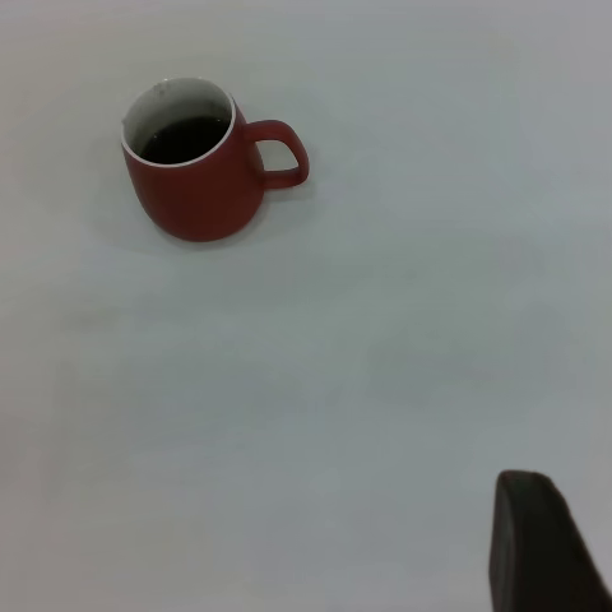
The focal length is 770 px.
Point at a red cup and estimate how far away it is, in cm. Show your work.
Pixel: (202, 198)
Edge pixels: (154, 85), (253, 216)
Apparent span = √((253 − 154)² + (216 − 85)²) = 164 px
True span ≈ 11.3 cm
Depth = focal length × true span / apparent span = 770 × 11.3 / 164 = 53.1 cm
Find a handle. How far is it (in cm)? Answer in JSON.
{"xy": [262, 130], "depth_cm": 54.0}
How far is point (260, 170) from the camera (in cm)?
56.6
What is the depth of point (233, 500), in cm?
47.2
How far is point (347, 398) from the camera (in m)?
0.499
